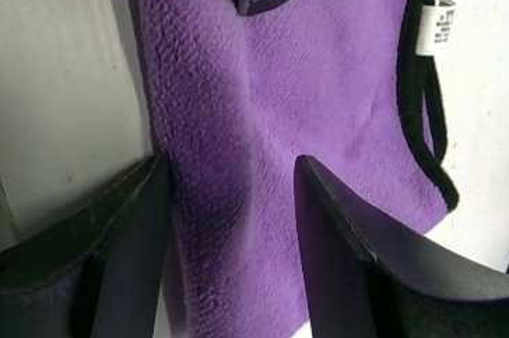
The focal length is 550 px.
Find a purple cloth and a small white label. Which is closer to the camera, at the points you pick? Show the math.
Purple cloth: at (248, 94), depth ~ 15.2 cm
Small white label: at (435, 28), depth ~ 22.4 cm
Comparison: 15.2 < 22.4
Closer: purple cloth
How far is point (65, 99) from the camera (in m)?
0.126
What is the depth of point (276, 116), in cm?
16.8
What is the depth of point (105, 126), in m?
0.136
